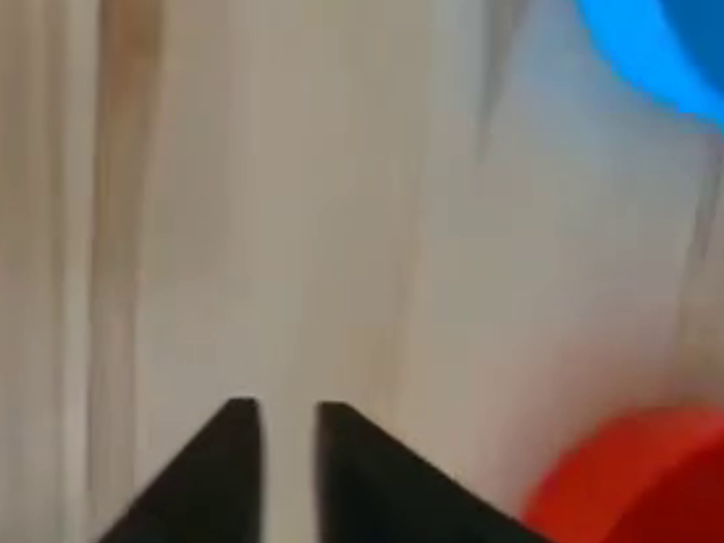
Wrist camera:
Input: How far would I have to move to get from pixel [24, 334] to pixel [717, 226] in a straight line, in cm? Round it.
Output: 20cm.
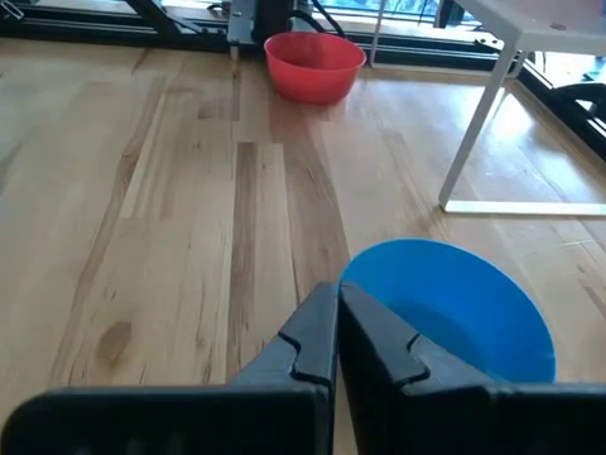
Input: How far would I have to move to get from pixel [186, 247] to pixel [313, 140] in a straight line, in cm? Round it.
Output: 19cm.
